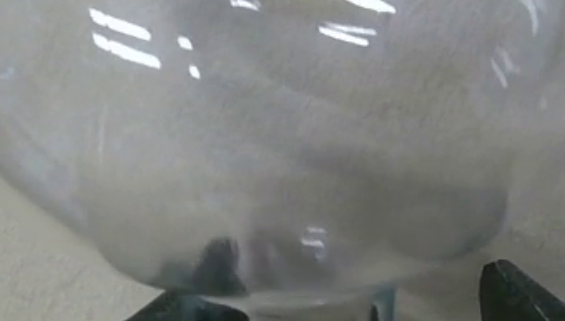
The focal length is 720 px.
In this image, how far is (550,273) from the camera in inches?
5.69

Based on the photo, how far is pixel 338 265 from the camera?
155 millimetres

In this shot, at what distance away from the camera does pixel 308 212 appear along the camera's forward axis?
15.4cm

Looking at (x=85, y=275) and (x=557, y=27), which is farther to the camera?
(x=85, y=275)

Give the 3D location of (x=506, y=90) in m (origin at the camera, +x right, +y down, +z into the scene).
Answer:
(0.044, -0.014, 0.140)

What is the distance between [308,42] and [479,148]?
0.040 metres

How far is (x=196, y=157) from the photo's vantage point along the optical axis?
157 millimetres

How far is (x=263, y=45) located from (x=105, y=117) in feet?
0.127

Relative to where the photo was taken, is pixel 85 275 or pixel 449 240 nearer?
pixel 449 240

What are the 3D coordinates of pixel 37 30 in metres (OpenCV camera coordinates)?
(-0.051, -0.027, 0.160)

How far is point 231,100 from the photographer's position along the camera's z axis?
0.499ft

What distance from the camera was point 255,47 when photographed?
0.148 metres

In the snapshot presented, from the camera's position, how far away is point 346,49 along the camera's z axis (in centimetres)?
14.4

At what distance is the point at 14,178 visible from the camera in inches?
6.69

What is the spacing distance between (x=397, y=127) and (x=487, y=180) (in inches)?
0.84

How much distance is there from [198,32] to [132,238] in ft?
0.160

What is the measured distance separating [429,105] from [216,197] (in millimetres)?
49

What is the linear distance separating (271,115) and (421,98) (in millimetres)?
31

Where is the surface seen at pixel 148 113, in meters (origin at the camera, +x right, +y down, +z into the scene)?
(-0.028, -0.010, 0.158)

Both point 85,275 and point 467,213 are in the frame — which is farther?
point 85,275

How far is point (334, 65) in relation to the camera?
0.477 ft
